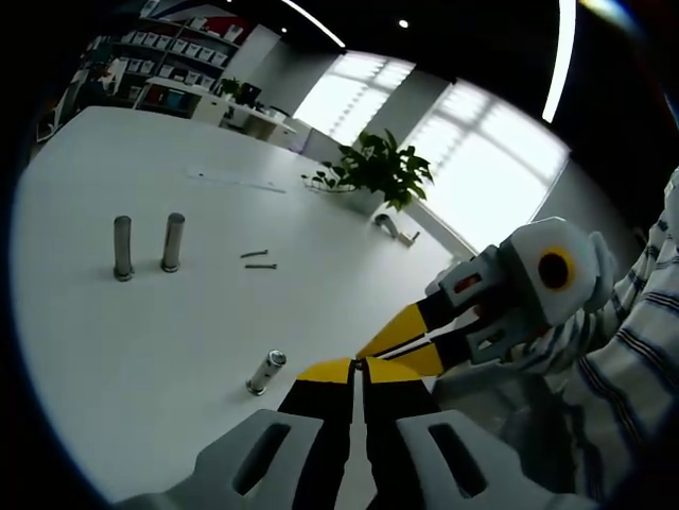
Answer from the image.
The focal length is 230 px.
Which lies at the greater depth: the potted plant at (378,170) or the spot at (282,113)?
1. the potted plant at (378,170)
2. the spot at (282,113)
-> 2
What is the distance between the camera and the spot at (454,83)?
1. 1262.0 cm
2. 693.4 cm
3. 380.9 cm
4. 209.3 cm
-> 4
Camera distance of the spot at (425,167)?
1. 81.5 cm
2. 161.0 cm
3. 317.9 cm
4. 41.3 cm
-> 1
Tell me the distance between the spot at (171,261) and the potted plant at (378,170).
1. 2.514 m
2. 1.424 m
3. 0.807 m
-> 3
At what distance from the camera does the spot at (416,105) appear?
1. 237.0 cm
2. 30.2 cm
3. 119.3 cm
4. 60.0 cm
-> 1
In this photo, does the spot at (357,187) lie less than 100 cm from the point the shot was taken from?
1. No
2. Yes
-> 2
